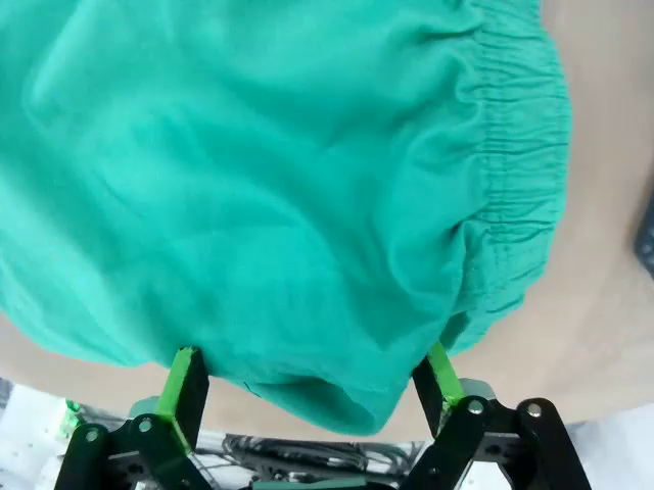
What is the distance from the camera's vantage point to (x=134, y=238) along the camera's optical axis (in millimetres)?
135

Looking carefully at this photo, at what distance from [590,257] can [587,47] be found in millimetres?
111

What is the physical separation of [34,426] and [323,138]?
26.62 inches

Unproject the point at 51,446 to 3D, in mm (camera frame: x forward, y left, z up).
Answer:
(451, 475, -328)

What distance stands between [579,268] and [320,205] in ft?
0.496

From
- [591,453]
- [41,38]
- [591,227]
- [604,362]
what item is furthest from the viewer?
[591,453]

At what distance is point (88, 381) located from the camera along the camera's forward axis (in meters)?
0.256

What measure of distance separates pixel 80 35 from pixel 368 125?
0.345 feet

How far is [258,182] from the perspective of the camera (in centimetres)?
12.2

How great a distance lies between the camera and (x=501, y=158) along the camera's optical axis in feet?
0.375

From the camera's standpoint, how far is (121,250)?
13.5cm

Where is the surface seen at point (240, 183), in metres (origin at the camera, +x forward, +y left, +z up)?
(0.123, 0.029, 0.025)

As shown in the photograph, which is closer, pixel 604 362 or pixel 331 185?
pixel 331 185

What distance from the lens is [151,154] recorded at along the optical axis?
0.387ft

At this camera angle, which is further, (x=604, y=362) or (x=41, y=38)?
(x=604, y=362)

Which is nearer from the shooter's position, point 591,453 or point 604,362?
point 604,362

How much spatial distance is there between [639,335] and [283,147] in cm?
28.0

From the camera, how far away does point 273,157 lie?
12.1 cm

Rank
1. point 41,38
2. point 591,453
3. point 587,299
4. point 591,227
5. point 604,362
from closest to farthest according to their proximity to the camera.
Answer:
1. point 41,38
2. point 591,227
3. point 587,299
4. point 604,362
5. point 591,453

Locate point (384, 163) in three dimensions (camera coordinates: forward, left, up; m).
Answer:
(0.123, -0.020, 0.031)

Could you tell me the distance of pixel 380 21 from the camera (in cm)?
9.8

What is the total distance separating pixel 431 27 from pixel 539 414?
12.1 centimetres

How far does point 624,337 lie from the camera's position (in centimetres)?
20.4
